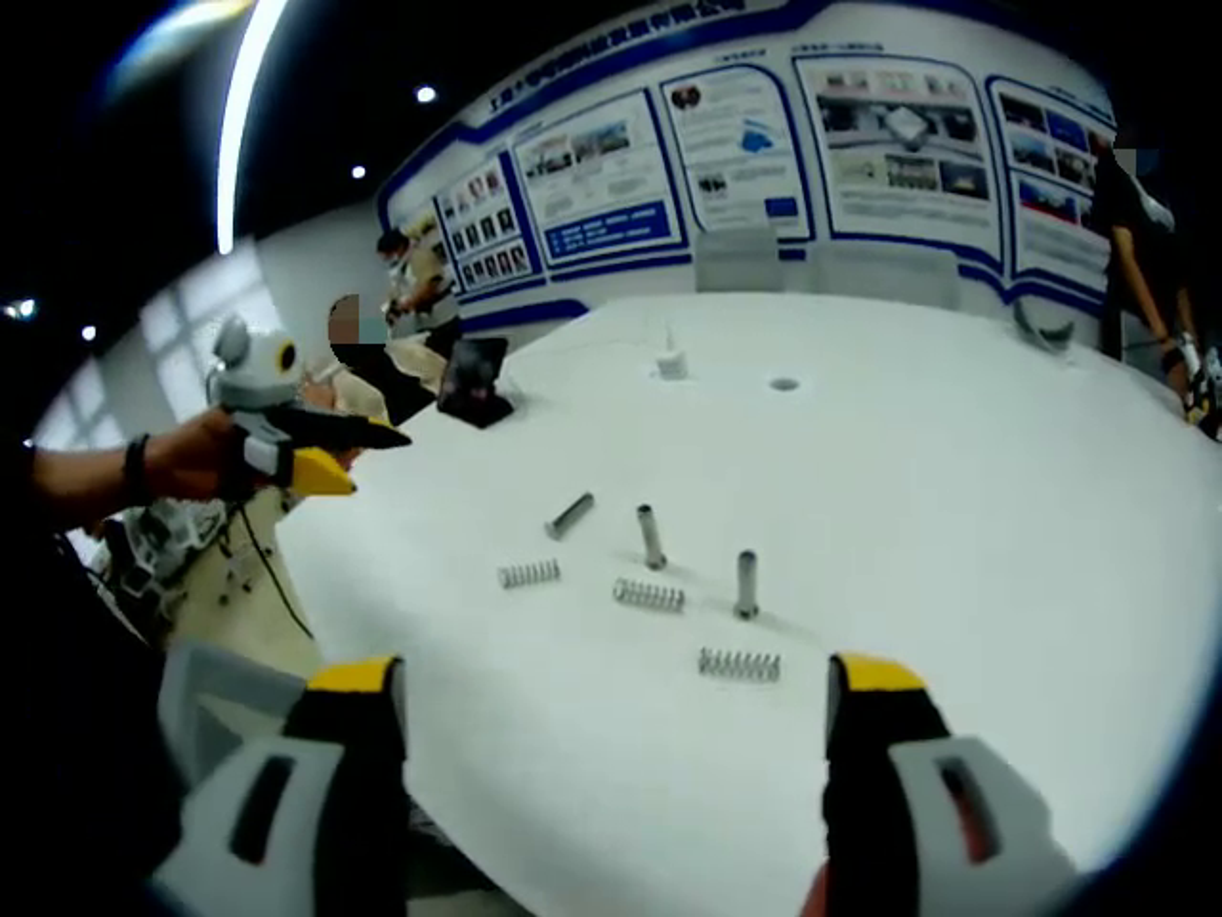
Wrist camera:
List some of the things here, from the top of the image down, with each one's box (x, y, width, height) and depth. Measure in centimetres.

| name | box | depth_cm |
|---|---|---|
| blue white poster | [514, 92, 170, 175] | 205.6 |
| blue white poster | [435, 157, 103, 135] | 286.5 |
| grey chair | [695, 227, 90, 65] | 174.3 |
| grey chair | [808, 241, 152, 70] | 70.0 |
| metal bolt | [544, 493, 50, 48] | 35.7 |
| metal bolt | [638, 504, 28, 67] | 30.3 |
| metal bolt | [735, 550, 23, 69] | 22.3 |
| metal spring | [498, 558, 63, 30] | 33.0 |
| metal spring | [613, 579, 72, 32] | 29.3 |
| metal spring | [697, 648, 84, 34] | 22.1 |

